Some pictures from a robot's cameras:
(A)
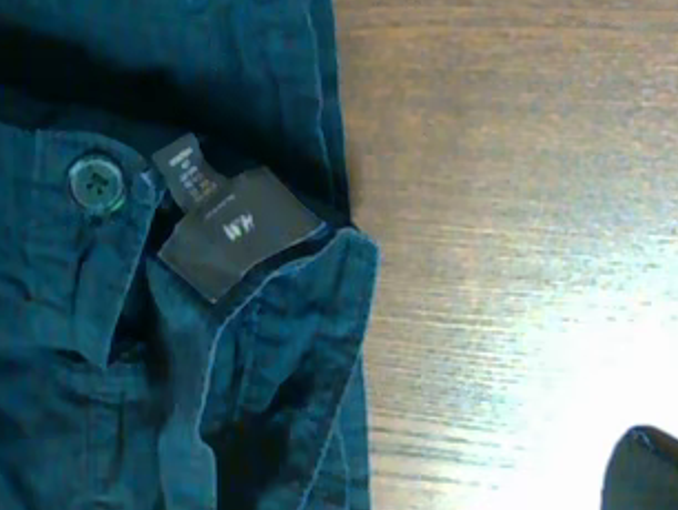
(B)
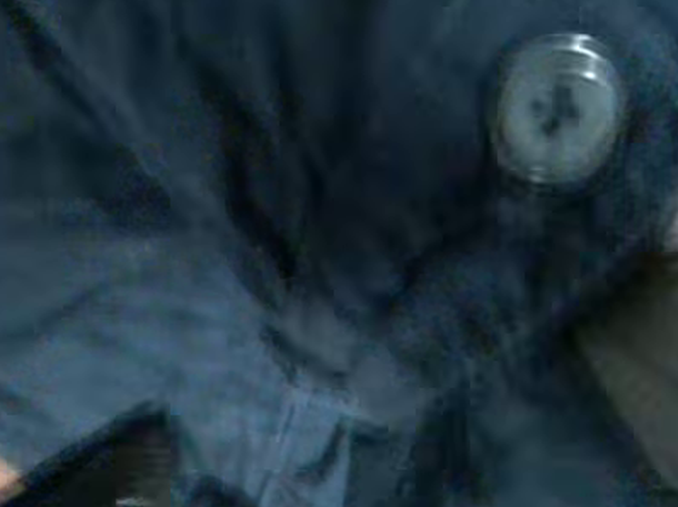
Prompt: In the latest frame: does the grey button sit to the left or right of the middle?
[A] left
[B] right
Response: B

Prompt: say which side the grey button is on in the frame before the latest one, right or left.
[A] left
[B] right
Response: A

